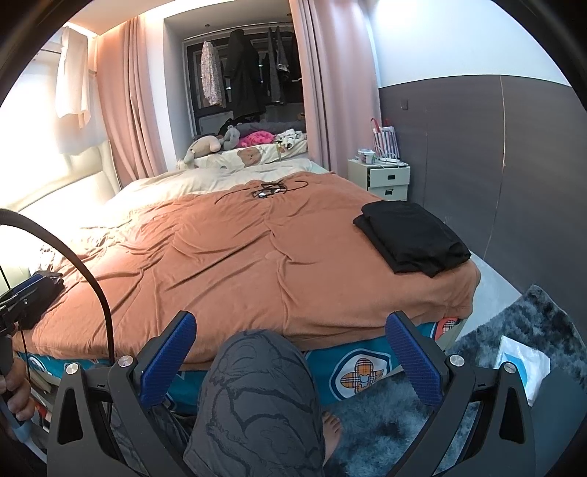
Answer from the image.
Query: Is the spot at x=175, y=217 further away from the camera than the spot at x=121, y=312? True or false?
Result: True
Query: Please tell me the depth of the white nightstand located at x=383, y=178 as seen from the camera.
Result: 175.0 cm
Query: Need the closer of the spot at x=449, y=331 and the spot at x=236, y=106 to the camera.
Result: The spot at x=449, y=331
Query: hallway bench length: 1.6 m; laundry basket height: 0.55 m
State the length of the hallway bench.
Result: The hallway bench is 1.6 m long.
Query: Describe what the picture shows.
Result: A fisheye view of a bedroom shows a large bed with an orange-brown sheet and a folded black cloth on it, a person's leg and bare foot in front, a small white cabinet by the grey-panelled wall, and gripper fingers with blue pads in the foreground.
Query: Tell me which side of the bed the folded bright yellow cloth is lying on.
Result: The folded cloth on the bed is black, not yellow, and it lies on the right side.
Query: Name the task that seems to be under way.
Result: Folding clothes on a bed.
